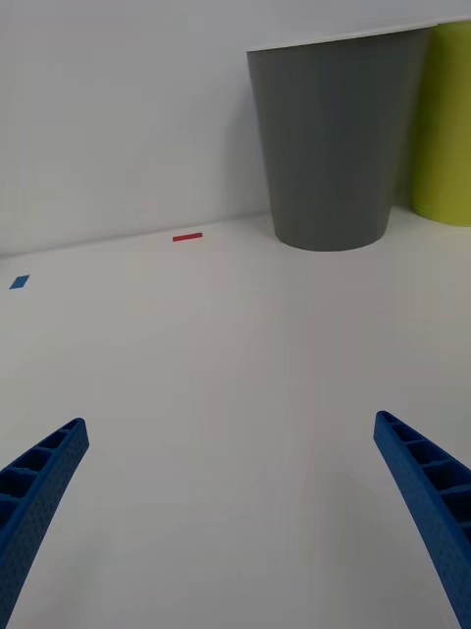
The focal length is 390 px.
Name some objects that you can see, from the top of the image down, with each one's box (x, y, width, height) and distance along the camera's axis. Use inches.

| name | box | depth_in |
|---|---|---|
| yellow-green cup | [411, 22, 60, 203] | 20.1 |
| gray cup | [247, 29, 182, 222] | 15.9 |

